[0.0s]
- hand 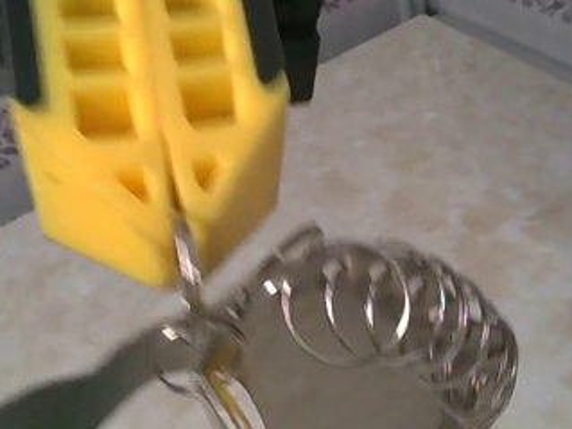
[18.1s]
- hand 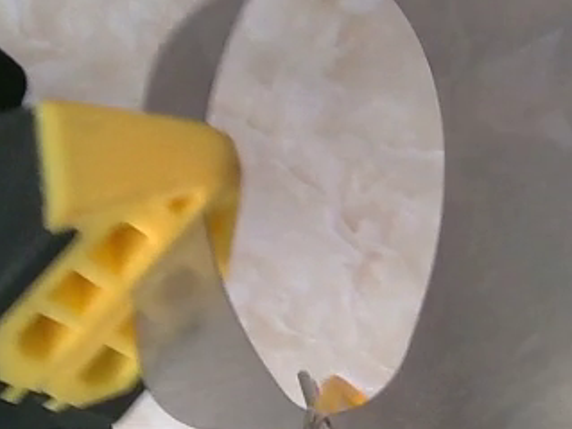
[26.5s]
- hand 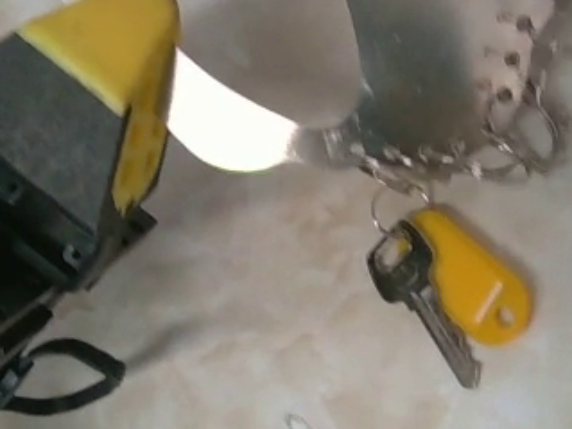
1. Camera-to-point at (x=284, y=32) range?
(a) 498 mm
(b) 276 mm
b
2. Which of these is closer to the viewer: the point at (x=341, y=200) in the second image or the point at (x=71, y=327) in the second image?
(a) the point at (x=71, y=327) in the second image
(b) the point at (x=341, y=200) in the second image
a
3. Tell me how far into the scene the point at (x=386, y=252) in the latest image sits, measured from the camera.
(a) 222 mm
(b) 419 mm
a
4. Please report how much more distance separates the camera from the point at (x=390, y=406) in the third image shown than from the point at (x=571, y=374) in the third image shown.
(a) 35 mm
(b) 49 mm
a
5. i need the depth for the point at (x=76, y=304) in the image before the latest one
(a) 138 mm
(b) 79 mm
a
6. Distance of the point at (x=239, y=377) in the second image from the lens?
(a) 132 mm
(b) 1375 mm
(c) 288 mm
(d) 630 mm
a
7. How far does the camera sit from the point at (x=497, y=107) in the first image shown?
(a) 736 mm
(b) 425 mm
a
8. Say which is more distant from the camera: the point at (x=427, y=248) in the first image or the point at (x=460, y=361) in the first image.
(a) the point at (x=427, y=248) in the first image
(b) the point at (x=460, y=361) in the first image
a
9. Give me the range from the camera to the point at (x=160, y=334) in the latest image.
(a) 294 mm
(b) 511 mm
a
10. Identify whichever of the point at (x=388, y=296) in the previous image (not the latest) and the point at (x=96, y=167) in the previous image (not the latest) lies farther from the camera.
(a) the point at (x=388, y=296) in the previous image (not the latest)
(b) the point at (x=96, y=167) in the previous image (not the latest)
a
